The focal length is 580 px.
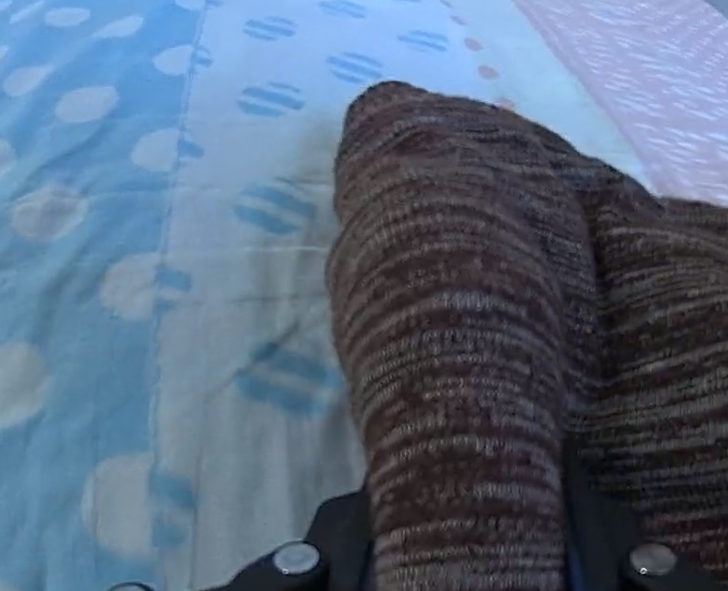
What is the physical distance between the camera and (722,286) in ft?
0.346

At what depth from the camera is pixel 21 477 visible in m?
0.130

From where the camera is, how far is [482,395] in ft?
0.280

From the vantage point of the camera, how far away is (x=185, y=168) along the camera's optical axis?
215 millimetres

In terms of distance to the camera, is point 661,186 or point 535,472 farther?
point 661,186

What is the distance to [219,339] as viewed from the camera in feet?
0.549

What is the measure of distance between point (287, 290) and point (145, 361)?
0.050 m

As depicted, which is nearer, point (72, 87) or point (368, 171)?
point (368, 171)

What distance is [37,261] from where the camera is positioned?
17.7 centimetres

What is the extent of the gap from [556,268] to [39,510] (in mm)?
141

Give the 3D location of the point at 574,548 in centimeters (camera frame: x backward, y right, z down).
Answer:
(-7.4, 3.0, 3.8)

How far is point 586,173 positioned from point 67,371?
0.154m

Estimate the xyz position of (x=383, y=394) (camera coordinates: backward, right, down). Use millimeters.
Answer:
(-92, 3, 16)

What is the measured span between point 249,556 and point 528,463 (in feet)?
0.261

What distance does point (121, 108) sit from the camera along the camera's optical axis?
23.4cm

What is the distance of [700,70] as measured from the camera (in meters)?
0.374

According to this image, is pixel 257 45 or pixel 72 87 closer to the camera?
pixel 72 87

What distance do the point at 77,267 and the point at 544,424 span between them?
6.25 inches

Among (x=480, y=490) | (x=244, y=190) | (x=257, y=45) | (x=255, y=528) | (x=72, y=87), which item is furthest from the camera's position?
(x=257, y=45)

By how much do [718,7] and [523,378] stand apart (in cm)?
283.1

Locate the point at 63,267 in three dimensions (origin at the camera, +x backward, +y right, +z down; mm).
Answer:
(-177, -104, -10)

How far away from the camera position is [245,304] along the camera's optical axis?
0.177m

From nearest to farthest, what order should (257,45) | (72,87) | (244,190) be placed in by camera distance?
(244,190) < (72,87) < (257,45)
